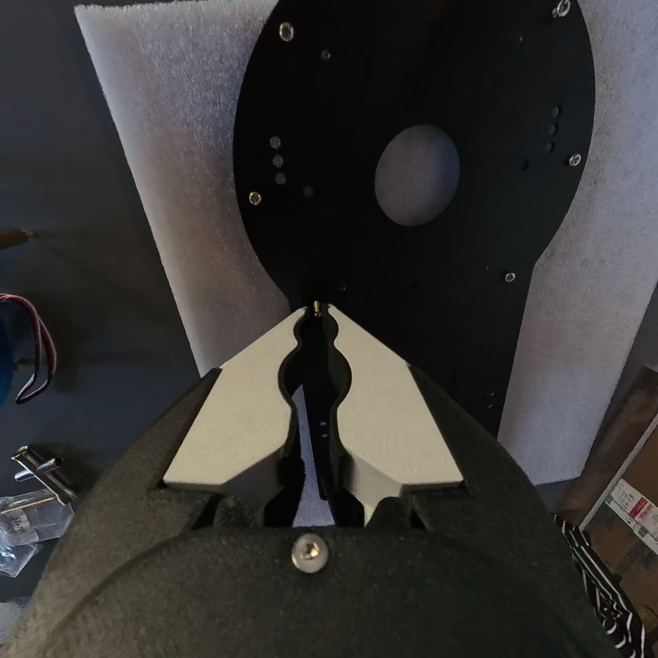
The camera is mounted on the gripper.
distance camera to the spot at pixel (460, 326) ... 178 mm
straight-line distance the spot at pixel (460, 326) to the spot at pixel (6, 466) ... 288 mm
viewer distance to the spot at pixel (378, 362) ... 98 mm
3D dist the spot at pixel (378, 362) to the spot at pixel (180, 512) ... 64 mm
